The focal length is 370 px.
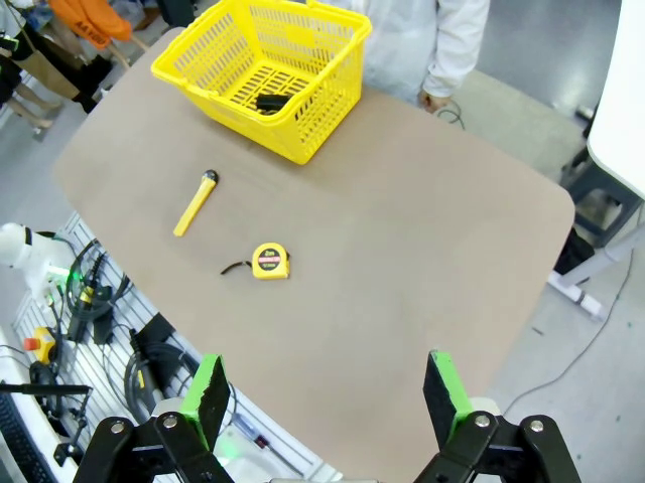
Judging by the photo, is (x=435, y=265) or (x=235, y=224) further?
(x=235, y=224)

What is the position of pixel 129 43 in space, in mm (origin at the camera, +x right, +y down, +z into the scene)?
(-1627, -1741, 2451)

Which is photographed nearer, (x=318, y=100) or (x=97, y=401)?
(x=318, y=100)

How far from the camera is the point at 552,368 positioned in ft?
4.084

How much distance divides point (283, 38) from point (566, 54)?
2024 millimetres

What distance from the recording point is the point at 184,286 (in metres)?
0.634

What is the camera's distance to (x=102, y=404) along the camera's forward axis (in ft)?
2.463

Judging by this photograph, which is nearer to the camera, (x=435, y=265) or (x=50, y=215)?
(x=435, y=265)

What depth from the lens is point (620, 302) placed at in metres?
1.240

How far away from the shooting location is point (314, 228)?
0.614m

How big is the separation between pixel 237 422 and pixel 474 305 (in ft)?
1.639

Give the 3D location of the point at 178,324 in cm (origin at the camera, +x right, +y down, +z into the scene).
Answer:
(-25.6, 13.3, 61.3)

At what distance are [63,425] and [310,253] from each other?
0.852m

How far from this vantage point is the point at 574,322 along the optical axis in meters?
1.277

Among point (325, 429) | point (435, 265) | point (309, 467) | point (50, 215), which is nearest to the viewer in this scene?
point (325, 429)

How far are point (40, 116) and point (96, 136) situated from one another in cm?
276.4

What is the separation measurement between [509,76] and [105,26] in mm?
2495

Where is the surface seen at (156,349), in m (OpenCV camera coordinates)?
(-0.369, 0.223, 0.743)

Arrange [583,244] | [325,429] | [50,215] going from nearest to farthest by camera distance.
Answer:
[325,429]
[583,244]
[50,215]

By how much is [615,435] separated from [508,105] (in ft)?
5.539

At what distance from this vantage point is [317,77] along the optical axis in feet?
1.559

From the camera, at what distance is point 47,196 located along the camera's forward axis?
2082mm

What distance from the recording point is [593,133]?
1.881 ft
